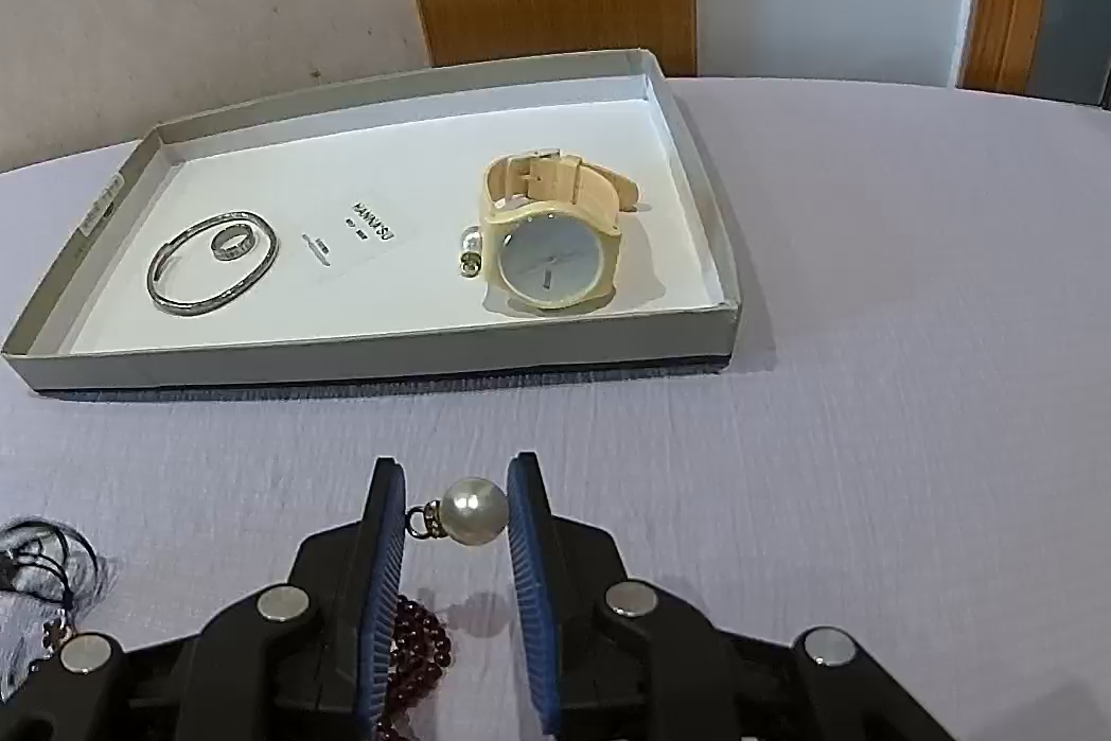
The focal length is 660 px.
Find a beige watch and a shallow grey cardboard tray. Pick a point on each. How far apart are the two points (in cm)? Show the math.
Beige watch: pixel (549, 233), depth ≈ 21.5 cm
Shallow grey cardboard tray: pixel (672, 334), depth ≈ 19.7 cm
Offset in the image plane ≈ 4.9 cm
Depth offset = 21.5 - 19.7 = 1.8 cm
Distance = sqrt(offset in the image plane^2 + depth offset^2) = sqrt(4.9^2 + 1.8^2) = 5.2 cm
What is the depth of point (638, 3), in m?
0.34
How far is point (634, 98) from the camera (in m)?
0.33
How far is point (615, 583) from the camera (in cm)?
8.3
